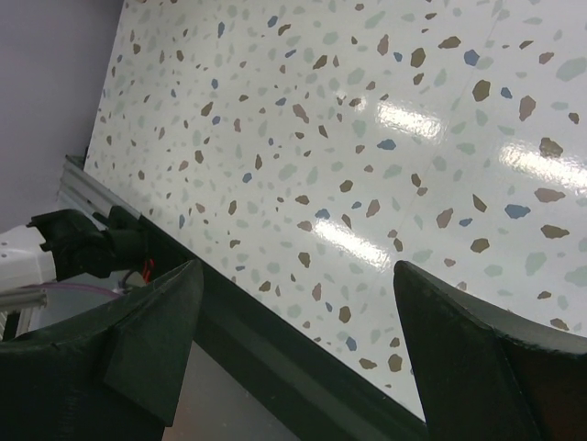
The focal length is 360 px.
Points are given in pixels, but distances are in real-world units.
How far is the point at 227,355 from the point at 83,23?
2.016ft

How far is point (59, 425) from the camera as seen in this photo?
0.06m

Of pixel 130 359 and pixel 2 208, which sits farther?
pixel 2 208

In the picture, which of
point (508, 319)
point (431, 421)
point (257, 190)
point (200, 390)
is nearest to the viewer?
point (508, 319)

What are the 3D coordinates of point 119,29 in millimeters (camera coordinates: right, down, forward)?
(-314, -339, 617)

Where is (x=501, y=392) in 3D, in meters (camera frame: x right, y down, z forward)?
(0.039, 0.033, 0.070)

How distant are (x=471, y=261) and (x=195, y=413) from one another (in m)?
0.43

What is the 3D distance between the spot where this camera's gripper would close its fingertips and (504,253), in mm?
246

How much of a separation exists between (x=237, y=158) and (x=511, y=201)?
322 mm

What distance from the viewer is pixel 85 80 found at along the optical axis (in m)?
0.67

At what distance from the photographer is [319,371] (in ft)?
1.35

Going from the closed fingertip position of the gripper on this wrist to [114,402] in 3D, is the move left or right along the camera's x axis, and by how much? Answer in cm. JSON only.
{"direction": "left", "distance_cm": 3.9}

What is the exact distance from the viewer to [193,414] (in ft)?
1.70

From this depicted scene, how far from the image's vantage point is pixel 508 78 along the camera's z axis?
31.3 centimetres

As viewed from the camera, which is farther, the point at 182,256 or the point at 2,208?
the point at 2,208

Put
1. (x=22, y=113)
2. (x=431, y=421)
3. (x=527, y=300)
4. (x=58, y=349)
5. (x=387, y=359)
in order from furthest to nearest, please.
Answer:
(x=22, y=113) → (x=387, y=359) → (x=527, y=300) → (x=431, y=421) → (x=58, y=349)

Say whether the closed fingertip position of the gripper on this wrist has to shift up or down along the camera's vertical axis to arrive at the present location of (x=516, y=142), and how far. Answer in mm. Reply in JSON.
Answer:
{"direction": "up", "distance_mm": 90}

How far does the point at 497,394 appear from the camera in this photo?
71 millimetres

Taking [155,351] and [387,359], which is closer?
[155,351]

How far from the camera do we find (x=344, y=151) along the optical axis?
0.40 m

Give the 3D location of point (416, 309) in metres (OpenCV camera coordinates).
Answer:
(0.038, 0.027, 0.119)

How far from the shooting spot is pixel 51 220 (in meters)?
0.46

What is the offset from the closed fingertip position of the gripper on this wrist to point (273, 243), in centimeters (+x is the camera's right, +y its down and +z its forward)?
(-3.2, 0.3, 29.8)

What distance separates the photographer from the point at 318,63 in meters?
0.41

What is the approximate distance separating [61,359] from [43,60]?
0.74 meters

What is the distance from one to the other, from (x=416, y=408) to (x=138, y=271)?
1.450 ft

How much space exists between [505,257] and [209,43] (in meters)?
0.46
